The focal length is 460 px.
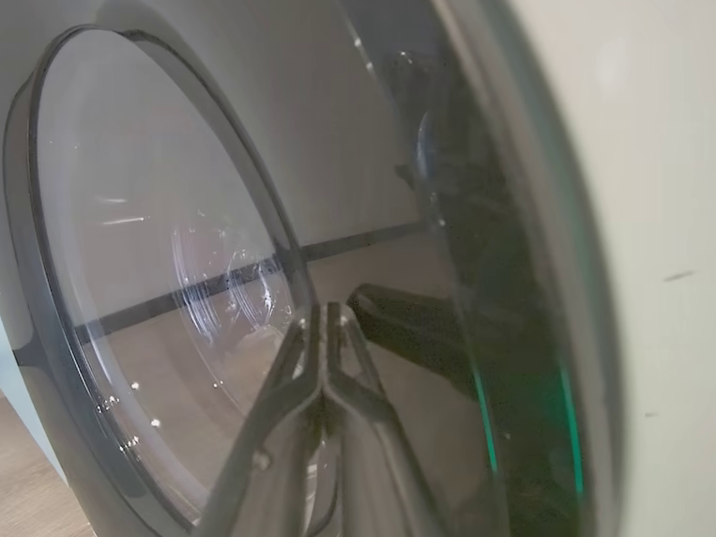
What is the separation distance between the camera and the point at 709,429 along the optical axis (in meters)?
0.080

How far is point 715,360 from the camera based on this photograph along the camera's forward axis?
0.247 ft

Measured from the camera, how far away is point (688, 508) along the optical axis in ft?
0.283

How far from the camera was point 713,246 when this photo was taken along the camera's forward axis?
0.234ft

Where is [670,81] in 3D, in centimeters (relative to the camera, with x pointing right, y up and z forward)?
(4.5, 2.7, 6.7)

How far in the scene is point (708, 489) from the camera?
0.275ft

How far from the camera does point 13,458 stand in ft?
2.517

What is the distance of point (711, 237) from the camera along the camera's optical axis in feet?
0.233

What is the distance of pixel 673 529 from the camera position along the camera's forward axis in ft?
0.290

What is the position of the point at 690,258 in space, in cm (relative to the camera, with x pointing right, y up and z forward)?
(5.1, 0.2, 7.2)

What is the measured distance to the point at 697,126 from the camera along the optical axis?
0.219 ft

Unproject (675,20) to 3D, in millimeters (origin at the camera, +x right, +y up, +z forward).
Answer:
(44, 35, 64)
